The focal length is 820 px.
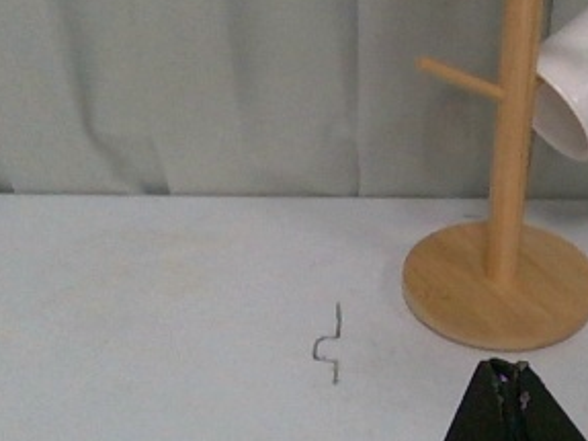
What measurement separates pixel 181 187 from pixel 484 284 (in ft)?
0.831

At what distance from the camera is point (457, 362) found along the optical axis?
0.471 m

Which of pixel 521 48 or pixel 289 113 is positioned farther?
pixel 289 113

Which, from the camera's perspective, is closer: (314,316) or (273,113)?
(314,316)

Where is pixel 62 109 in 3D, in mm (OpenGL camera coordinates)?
(-158, 77, -593)

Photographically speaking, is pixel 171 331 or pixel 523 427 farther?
pixel 171 331

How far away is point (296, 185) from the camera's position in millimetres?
624

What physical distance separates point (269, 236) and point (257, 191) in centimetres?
5.4

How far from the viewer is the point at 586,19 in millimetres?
450

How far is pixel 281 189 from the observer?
63.1 cm

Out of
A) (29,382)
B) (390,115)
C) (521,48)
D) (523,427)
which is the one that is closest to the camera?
(523,427)

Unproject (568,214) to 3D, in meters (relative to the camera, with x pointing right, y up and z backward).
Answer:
(0.207, 0.004, -0.597)

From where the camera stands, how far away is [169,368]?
487mm

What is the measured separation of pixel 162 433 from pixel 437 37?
0.949ft

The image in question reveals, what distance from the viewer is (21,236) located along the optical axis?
2.025 ft

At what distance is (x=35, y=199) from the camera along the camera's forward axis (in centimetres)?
66.2

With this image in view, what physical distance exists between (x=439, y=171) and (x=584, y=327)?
0.167m

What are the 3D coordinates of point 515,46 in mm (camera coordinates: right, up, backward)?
(117, 93, -421)

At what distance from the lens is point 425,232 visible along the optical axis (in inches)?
23.09

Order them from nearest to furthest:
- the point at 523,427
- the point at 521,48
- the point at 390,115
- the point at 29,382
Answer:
the point at 523,427 → the point at 521,48 → the point at 29,382 → the point at 390,115

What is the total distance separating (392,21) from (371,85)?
0.049m

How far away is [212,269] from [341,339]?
11.4 cm

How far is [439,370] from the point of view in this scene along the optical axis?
46.7 centimetres
